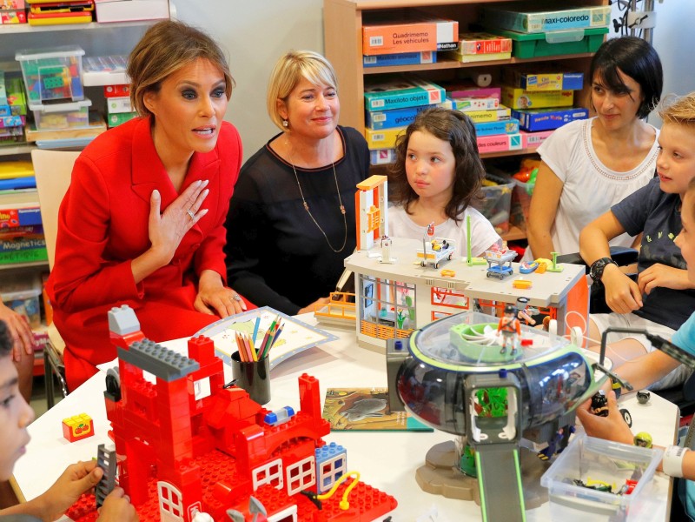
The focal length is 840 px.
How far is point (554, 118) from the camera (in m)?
3.297
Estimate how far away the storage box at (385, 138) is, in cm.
305.7
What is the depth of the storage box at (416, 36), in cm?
301.6
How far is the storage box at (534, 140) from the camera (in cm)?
328.9
